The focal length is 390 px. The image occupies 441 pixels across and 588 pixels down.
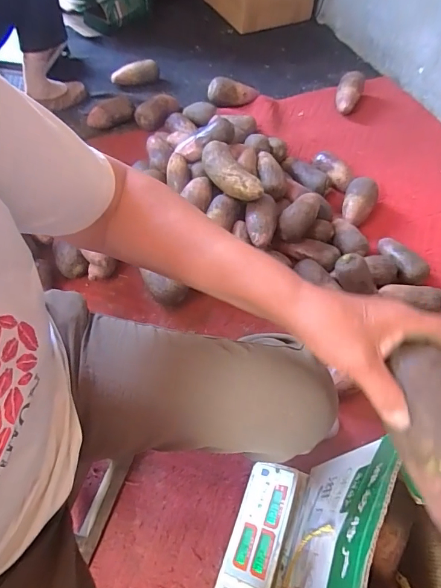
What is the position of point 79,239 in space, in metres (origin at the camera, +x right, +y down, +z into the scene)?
(-0.135, -0.052, 0.371)

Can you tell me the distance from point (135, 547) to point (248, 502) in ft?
0.682

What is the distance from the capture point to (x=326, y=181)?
1084mm

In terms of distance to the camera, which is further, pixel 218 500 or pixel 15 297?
pixel 218 500

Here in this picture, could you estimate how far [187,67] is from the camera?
1.371m

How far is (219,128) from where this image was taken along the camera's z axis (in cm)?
98.3

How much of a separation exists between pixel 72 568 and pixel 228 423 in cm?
21.6

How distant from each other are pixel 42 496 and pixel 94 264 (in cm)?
58.7

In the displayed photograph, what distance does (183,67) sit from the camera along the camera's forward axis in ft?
4.557

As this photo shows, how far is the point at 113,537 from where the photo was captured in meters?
0.664

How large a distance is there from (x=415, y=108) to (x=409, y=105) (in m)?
0.026

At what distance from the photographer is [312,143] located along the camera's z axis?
124.5 centimetres

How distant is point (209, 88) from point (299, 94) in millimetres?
312

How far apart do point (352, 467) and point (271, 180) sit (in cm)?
70.0

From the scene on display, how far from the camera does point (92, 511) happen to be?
664 millimetres

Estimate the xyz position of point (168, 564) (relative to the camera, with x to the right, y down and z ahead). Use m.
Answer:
(-0.089, 0.456, 0.650)

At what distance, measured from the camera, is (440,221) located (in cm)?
109.0

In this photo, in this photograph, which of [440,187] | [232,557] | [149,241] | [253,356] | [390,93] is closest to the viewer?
[149,241]

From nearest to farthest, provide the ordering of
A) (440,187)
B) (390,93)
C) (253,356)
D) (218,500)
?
1. (253,356)
2. (218,500)
3. (440,187)
4. (390,93)

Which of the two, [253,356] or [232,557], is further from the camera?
[232,557]

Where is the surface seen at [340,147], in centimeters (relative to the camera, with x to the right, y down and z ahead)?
(38.0, -46.5, 126.2)

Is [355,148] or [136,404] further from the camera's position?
[355,148]

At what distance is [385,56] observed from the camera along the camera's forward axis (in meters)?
1.437
